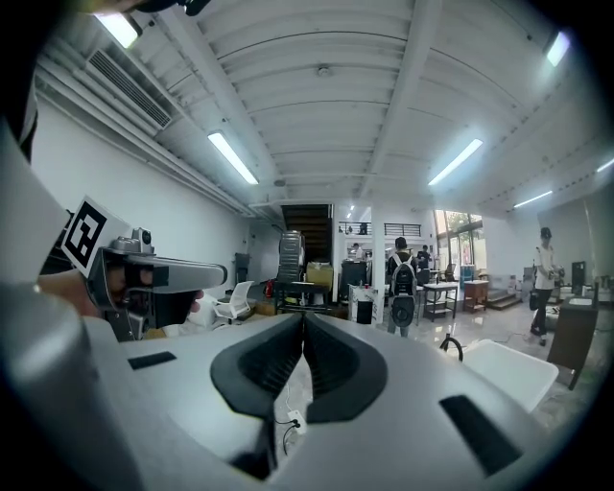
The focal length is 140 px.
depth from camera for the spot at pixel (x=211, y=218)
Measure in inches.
117.9
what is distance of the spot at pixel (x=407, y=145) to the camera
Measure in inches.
63.4
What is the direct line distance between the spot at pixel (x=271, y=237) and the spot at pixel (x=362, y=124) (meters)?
4.737
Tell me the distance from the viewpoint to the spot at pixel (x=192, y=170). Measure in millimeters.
1926
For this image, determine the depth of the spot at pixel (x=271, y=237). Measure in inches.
217.9
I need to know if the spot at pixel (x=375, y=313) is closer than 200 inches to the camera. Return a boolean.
True
